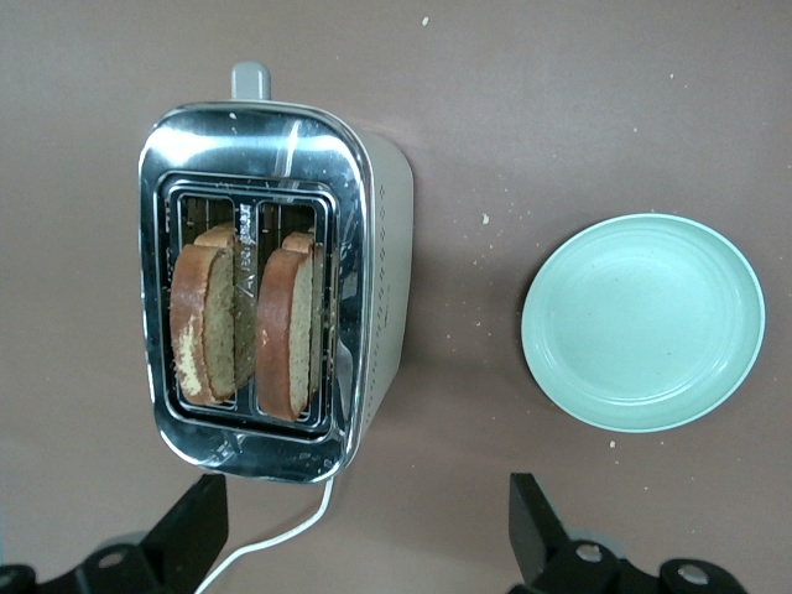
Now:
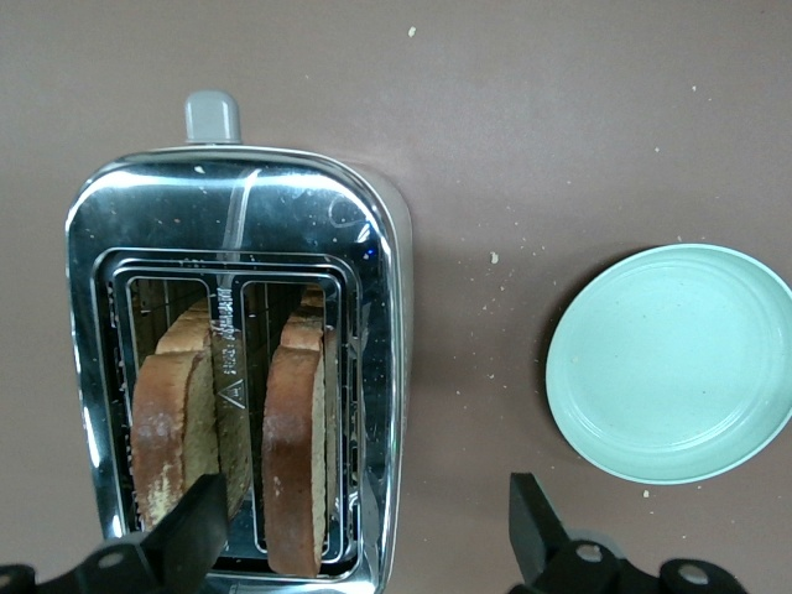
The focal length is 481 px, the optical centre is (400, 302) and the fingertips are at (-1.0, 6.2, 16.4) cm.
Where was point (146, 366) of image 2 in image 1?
[184, 250]
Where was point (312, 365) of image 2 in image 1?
[298, 258]
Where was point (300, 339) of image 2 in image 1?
[295, 245]
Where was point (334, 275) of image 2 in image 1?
[324, 199]
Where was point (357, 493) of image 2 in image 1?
[333, 374]
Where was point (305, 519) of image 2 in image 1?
[283, 364]
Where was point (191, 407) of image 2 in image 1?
[213, 282]
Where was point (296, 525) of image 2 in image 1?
[277, 368]
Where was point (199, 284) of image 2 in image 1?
[228, 202]
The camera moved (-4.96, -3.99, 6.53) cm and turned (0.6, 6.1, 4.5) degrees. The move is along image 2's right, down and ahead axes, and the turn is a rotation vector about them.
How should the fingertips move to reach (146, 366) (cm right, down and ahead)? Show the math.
In image 1: (184, 250)
Lens distortion: small
Without the rotation = (184, 250) rotated by (-0.6, -6.1, -4.5) degrees = (116, 272)
Parallax in y = 272 - 366 = -94 px
Pixels from centre = 272 - 302 = -30 px
Depth = (focal length × move down - pixels from centre × move ahead) / parallax = (481 × (-3.99) - (-30) × 6.53) / (-94) = (-1919.19 - (-195.9)) / (-94) = -1723.29 / (-94) = 18.3 cm
Right of the camera = (x - centre x) × depth / focal length = (146 - 400) × 18.3 / 481 = -9.7 cm
Down from the camera = (y - centre y) × depth / focal length = (366 - 302) × 18.3 / 481 = 2.4 cm
From the fingertips = (right, down, depth) - fingertips = (-9.7, 2.4, 18.3) - (-1.0, 6.2, 16.4) = (-8.7, -3.8, 1.9) cm
Would the fingertips close on that exact spot? no
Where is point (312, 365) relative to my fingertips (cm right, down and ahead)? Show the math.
In image 1: (298, 258)
Lens distortion: small
Without the rotation = (298, 258) rotated by (-0.6, -6.1, -4.5) degrees = (240, 272)
Parallax in y = 272 - 365 = -93 px
Pixels from centre = 272 - 302 = -30 px
Depth = (focal length × move down - pixels from centre × move ahead) / parallax = (481 × (-3.99) - (-30) × 6.53) / (-93) = (-1919.19 - (-195.9)) / (-93) = -1723.29 / (-93) = 18.5 cm
Right of the camera = (x - centre x) × depth / focal length = (312 - 400) × 18.5 / 481 = -3.4 cm
Down from the camera = (y - centre y) × depth / focal length = (365 - 302) × 18.5 / 481 = 2.4 cm
From the fingertips = (right, down, depth) - fingertips = (-3.4, 2.4, 18.5) - (-1.0, 6.2, 16.4) = (-2.4, -3.8, 2.1) cm
Would the fingertips close on that exact spot? no
